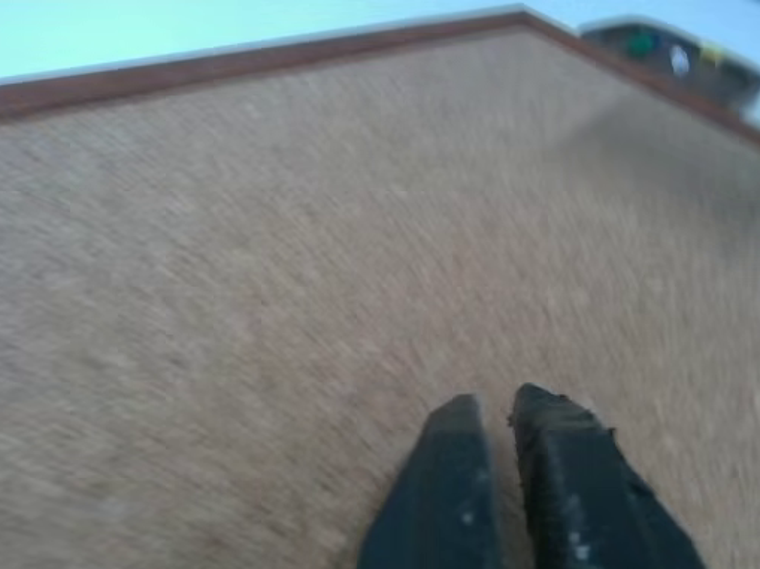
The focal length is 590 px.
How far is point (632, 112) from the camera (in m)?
0.240
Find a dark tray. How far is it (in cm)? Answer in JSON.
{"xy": [729, 82], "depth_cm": 29.3}
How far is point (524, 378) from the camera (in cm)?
12.4
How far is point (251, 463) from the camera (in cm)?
9.9
